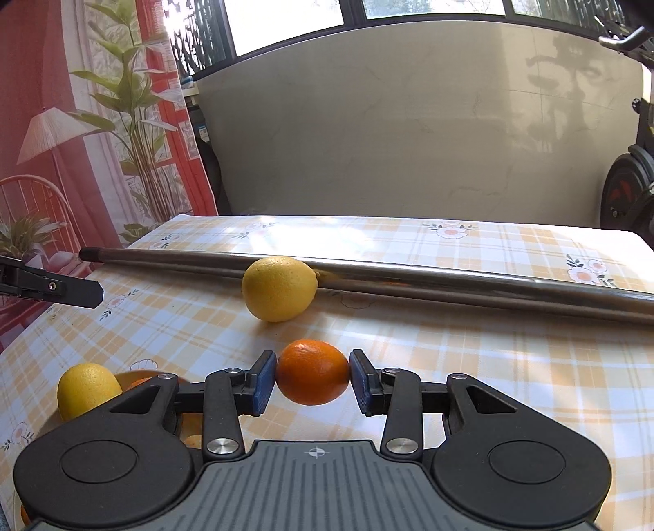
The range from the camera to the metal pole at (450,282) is 22.6 cm.
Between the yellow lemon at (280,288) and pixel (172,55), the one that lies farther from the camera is pixel (172,55).
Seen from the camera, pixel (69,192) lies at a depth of 64.5 cm.
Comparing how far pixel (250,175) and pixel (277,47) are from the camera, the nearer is pixel (277,47).
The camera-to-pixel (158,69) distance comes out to 74.1 cm.
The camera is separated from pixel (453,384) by 8.2 cm.
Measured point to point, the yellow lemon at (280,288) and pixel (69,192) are 84.3 cm apart.
